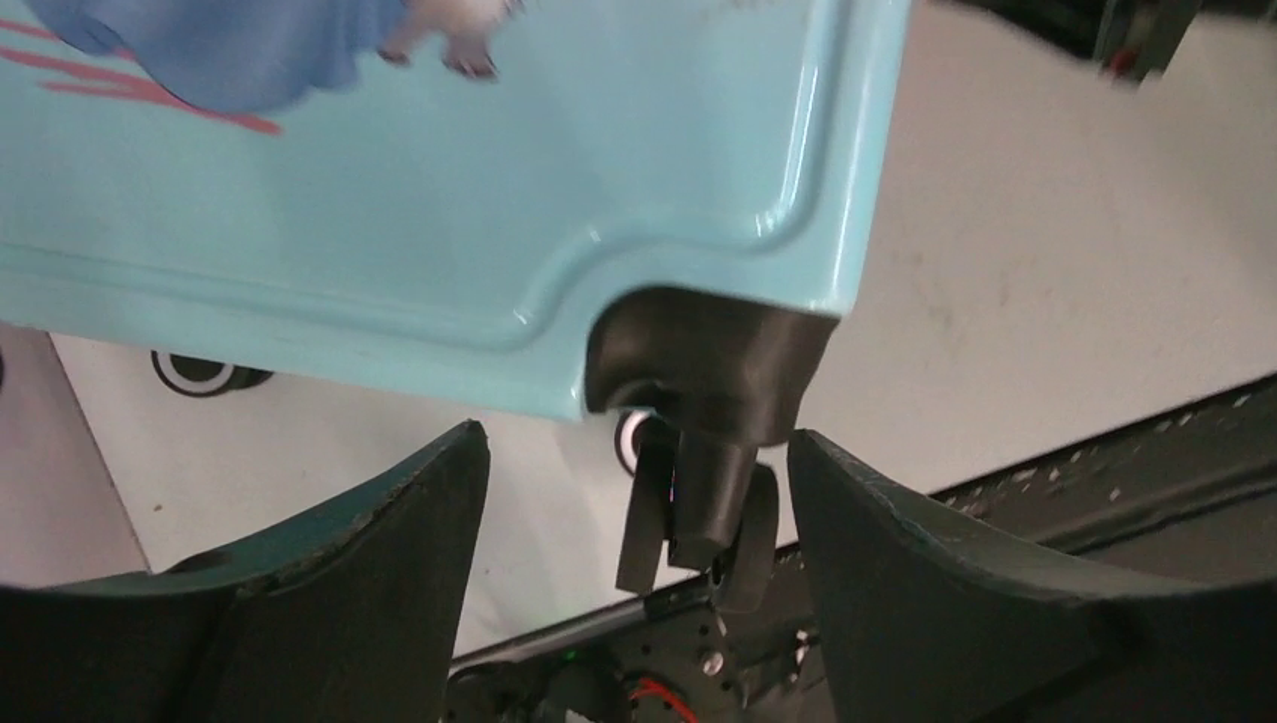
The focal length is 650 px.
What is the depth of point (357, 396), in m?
0.429
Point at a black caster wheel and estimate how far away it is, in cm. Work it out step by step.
Location: (198, 377)
Opposite edges: (156, 371), (251, 387)
Span in pixels = sqrt((251 - 156)**2 + (387 - 371)**2) = 96 px
Actual span ~ 6.8 cm
Distance = focal length * actual span / span in pixels = 650 * 6.8 / 96 = 46.0 cm
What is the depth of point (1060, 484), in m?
0.400
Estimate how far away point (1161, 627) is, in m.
0.046
